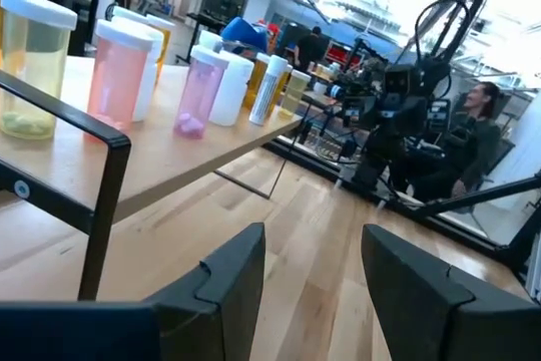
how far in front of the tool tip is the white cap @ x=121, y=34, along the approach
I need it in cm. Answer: 7.0 cm forward.
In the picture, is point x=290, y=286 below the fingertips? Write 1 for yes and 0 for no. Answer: 1.
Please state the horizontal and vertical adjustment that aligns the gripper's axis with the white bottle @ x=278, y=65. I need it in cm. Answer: Shift 2.4 cm left and 5.5 cm up.
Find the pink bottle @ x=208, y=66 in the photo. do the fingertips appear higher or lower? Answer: In the photo, the fingertips appear lower than the pink bottle @ x=208, y=66.
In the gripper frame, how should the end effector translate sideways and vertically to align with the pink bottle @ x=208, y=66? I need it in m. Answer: You'd move 0.064 m left and 0.055 m up.
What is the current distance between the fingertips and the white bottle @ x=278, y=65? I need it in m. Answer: That's about 0.278 m.
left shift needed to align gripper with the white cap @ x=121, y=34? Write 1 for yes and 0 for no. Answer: 1
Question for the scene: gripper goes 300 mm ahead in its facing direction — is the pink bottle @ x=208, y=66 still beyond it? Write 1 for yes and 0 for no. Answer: 0
